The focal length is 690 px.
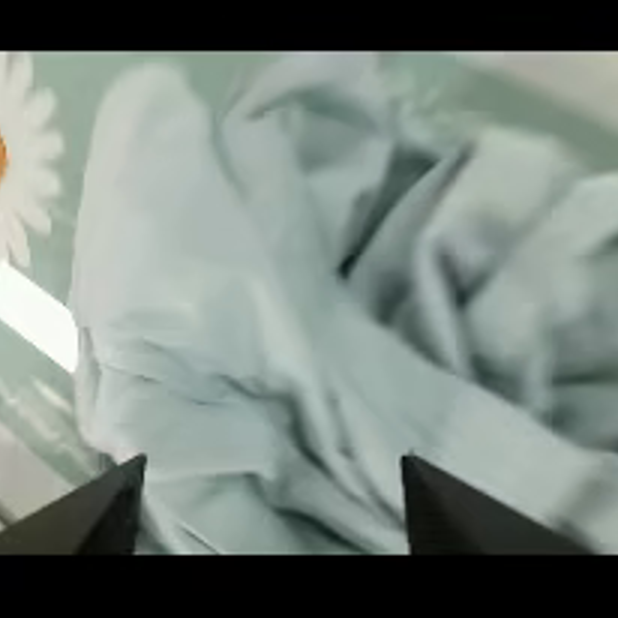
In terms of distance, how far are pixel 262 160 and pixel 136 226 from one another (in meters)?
0.06

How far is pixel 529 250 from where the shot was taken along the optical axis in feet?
0.88

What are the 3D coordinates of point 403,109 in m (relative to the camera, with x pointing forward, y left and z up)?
(0.282, -0.038, 0.080)

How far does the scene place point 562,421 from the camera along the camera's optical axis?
275mm

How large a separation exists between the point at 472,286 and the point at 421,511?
0.13m

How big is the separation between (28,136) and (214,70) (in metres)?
0.12

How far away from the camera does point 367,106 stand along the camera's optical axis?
0.28 m

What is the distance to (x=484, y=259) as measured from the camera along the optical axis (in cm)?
27.7

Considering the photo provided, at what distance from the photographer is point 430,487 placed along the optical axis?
0.563 feet

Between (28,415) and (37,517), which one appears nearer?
(37,517)

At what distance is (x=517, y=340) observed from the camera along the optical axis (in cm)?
27.5

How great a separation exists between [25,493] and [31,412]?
0.06 metres

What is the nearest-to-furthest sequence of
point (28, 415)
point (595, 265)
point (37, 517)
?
point (37, 517)
point (595, 265)
point (28, 415)

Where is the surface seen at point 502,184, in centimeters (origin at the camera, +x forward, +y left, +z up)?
(26.7, -7.3, 4.7)

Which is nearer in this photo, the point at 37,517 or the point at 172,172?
the point at 37,517

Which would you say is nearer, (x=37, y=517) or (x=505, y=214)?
(x=37, y=517)

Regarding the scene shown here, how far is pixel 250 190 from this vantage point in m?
0.28

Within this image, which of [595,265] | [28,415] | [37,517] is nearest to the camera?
[37,517]

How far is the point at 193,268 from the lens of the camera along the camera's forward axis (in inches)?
10.89

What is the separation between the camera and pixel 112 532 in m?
0.16

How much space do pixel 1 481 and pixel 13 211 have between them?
18.7cm

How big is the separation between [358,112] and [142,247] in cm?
10.3

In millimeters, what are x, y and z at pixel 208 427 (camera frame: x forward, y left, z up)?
(299, 44, -52)
